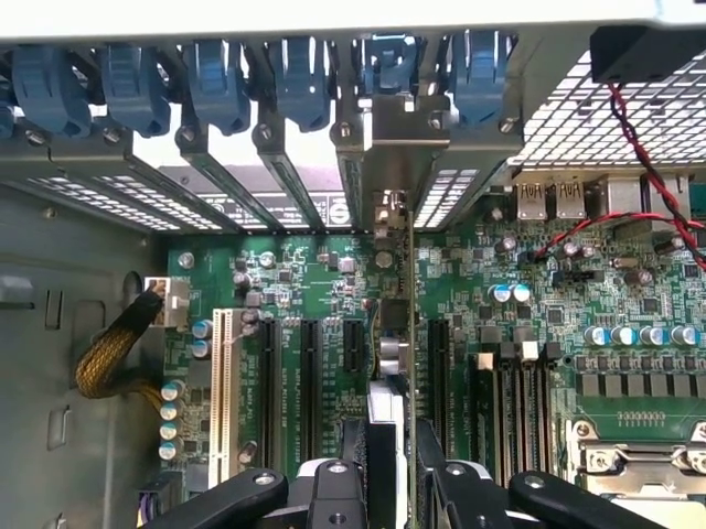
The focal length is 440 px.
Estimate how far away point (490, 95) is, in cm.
9.7
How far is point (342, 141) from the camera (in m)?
0.111
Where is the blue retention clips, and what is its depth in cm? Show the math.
Position in the image: (222, 83)
Edges: (190, 92), (242, 82)
Span in the image = √((242 - 190)² + (92 - 82)²) = 53 px
Actual span ≈ 1.2 cm
Depth = focal length · actual span / span in the image = 440 · 1.2 / 53 = 10.0 cm
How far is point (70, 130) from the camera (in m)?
0.108
